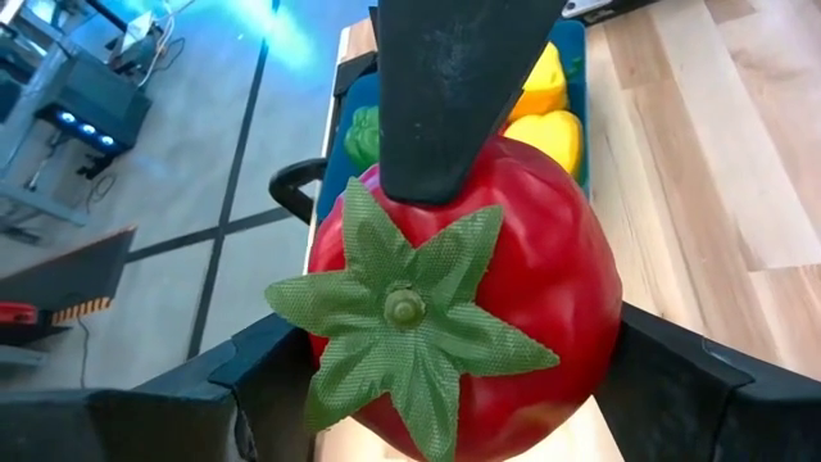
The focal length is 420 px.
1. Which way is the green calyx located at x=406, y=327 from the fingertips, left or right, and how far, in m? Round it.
0.01 left
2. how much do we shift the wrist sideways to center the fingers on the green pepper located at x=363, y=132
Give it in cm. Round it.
6 left
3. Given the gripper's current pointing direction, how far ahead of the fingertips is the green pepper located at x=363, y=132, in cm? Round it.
32
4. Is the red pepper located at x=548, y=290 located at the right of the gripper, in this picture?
Yes.
